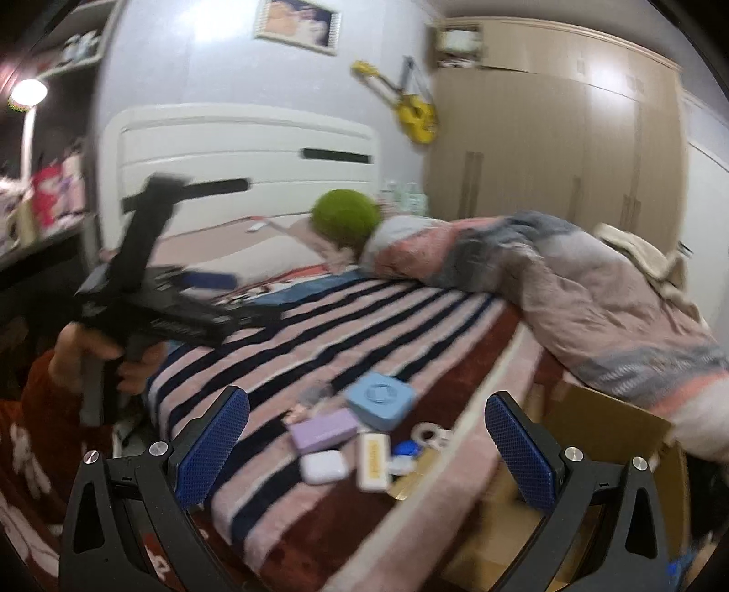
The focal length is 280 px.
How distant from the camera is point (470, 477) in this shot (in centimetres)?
28.0

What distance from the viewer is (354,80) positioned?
1.338 metres

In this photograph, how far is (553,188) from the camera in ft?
5.121

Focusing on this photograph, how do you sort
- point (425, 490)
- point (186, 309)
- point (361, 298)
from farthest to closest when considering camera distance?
point (361, 298)
point (425, 490)
point (186, 309)

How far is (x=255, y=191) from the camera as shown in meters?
1.044

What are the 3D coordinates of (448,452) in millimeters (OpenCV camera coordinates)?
(113, 207, 319)

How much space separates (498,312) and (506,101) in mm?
1841

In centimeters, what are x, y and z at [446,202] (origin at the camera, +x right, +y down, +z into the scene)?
(67.5, -77.6, 217.0)

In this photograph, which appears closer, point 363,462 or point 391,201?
point 363,462

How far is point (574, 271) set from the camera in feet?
2.099

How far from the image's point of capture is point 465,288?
33.87 inches

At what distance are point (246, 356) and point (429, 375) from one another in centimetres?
33.3

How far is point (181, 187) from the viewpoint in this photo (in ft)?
0.473

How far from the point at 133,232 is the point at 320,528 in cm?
32.1

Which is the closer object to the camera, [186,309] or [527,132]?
[186,309]

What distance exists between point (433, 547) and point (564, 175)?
2156 mm

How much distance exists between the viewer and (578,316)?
21.13 inches

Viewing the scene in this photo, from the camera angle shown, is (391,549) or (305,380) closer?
(391,549)

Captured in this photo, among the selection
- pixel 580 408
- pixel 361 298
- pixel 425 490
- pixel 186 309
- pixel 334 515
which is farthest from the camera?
pixel 361 298

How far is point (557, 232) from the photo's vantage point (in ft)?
2.253

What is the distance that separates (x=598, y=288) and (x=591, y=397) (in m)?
0.596

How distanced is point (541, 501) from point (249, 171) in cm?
121.6

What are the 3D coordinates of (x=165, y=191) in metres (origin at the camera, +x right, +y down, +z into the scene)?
(-0.127, -0.069, 0.137)
